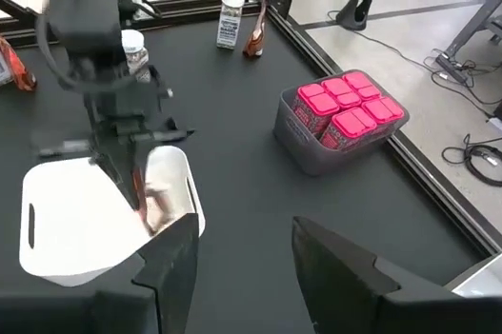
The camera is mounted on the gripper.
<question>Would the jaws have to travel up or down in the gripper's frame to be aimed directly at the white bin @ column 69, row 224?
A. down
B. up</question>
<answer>A</answer>
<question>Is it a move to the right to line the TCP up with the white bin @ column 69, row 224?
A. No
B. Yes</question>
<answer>A</answer>
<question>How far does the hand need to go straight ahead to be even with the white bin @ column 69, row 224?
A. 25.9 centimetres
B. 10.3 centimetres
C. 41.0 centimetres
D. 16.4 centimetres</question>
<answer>A</answer>
